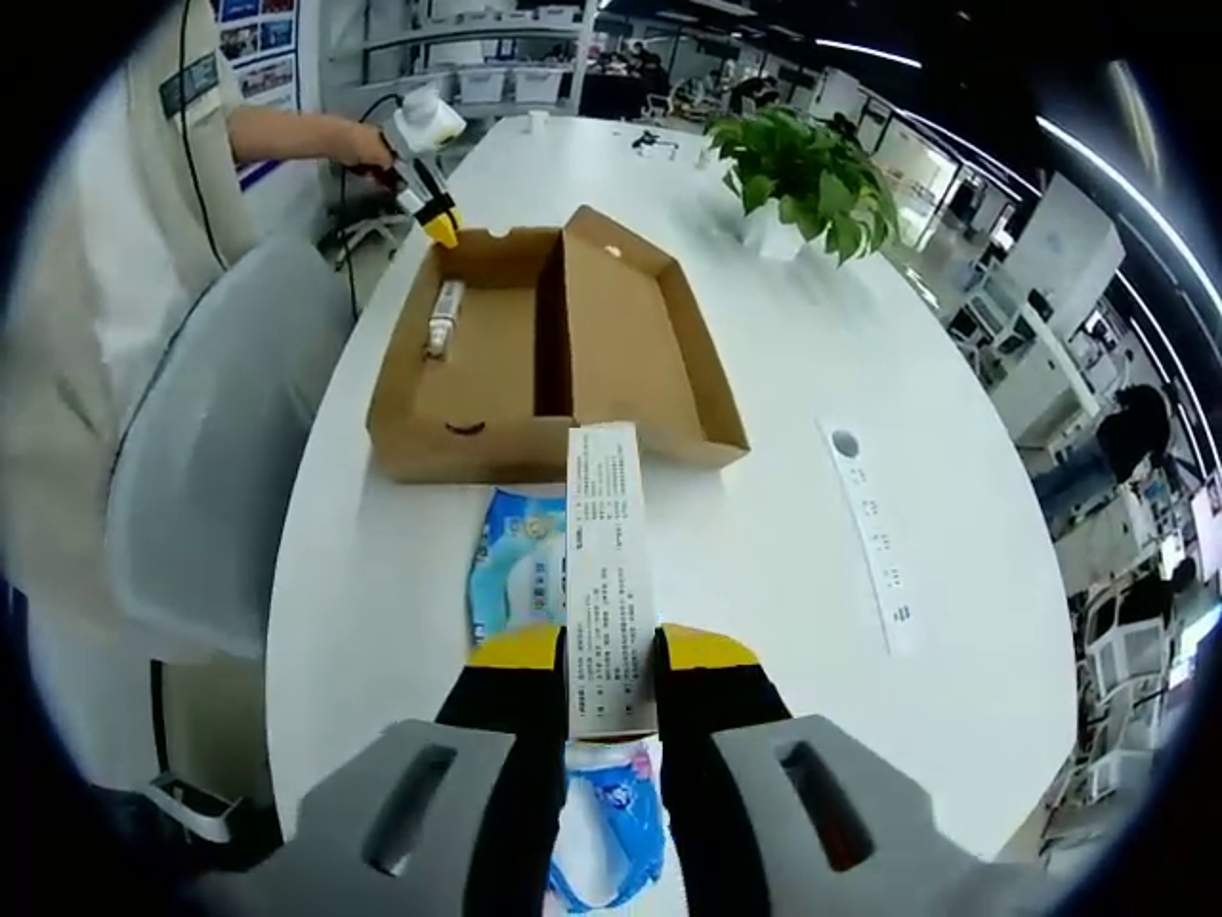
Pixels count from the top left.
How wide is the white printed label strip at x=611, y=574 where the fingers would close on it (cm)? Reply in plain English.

The span of the white printed label strip at x=611, y=574 from edge to edge is 2.6 centimeters.

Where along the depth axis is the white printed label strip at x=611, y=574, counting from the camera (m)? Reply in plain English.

Looking through the camera, the white printed label strip at x=611, y=574 is about 0.120 meters away.

